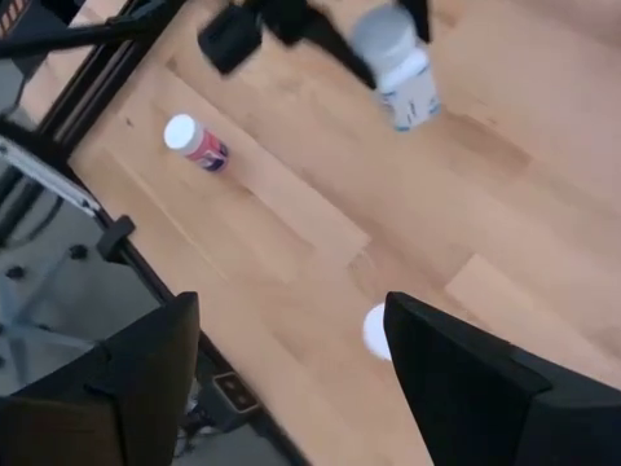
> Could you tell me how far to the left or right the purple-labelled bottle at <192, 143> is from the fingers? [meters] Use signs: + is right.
-0.078
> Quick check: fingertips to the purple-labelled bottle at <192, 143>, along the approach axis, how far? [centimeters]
34.1
